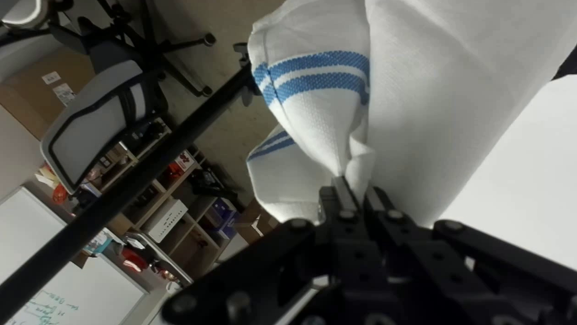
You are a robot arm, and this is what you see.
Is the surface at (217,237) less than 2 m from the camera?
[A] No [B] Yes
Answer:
A
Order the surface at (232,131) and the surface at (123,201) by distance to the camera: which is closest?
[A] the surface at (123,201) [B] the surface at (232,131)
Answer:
A
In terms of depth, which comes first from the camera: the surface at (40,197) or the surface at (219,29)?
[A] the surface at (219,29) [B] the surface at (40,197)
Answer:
A
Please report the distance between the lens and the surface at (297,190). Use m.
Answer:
0.2 m
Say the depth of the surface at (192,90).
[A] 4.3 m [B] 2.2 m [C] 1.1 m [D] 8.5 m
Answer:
B
